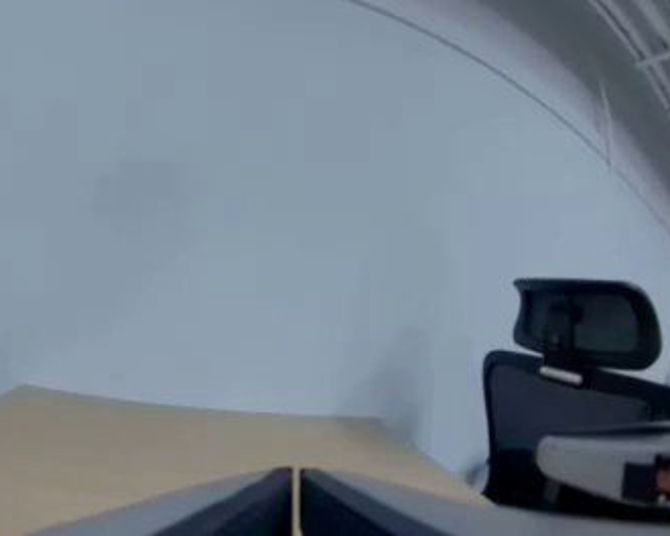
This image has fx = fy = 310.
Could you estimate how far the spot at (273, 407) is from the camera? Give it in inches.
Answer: 27.3 in, roughly.
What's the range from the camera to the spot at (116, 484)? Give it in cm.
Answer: 29.0 cm, roughly.
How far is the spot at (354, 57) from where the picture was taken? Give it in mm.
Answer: It's 921 mm away.
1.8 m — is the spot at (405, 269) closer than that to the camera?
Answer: yes
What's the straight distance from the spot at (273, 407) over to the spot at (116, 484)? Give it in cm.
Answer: About 43.4 cm apart.
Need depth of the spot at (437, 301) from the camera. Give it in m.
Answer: The camera is 0.935 m from the spot at (437, 301).
